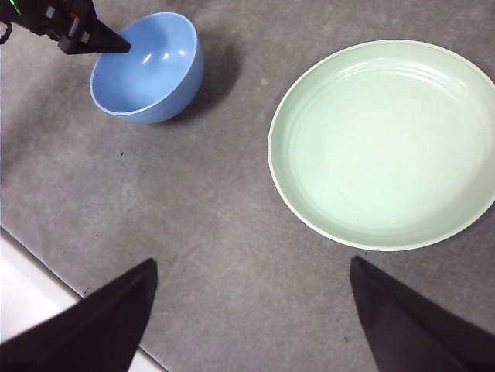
Cam-frame fingertip up/down to face the blue bowl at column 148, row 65: up
the green plate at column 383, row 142 L/R of the jaws: right
L/R of the blue bowl w.r.t. gripper: left
the blue bowl distance along gripper axis (meters): 0.351
